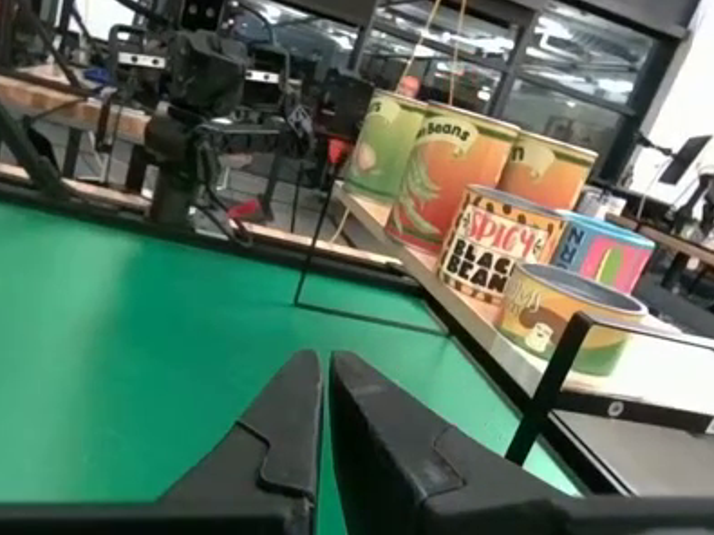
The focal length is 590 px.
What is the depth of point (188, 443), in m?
0.38
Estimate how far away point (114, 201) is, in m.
0.78
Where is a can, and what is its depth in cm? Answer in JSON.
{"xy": [375, 168], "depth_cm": 54.6}
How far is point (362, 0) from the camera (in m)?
4.44
